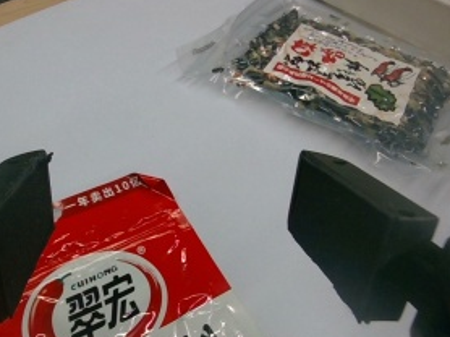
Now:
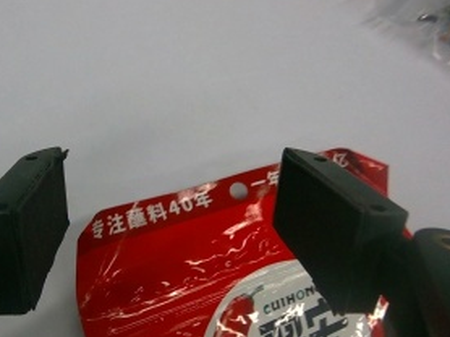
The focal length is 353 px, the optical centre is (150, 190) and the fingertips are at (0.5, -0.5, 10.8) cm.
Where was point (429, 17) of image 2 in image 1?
[218, 68]
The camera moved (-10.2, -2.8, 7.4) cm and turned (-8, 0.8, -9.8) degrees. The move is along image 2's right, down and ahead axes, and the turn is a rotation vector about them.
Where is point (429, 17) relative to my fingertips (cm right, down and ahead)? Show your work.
In image 1: (218, 68)
Lens distortion: small
Without the rotation = (218, 68) rotated by (8, -0.8, 9.8) degrees = (242, 24)
Shift in x = 242 - 429 = -187 px
Pixels from centre = 242 - 150 = 92 px
Depth = (focal length · move right - pixels from centre · move ahead) / shift = (353 · (-10.2) - 92 · 7.4) / (-187) = (-3600.6 - 680.8) / (-187) = -4281.4 / (-187) = 22.9 cm
Right of the camera ≈ 18.3 cm
Down from the camera ≈ -11.4 cm
Offset = (right, down, depth) - fingertips = (18.3, -11.4, 22.9) - (0.5, -0.5, 10.8) = (17.8, -10.9, 12.1) cm
Between the fingers? no
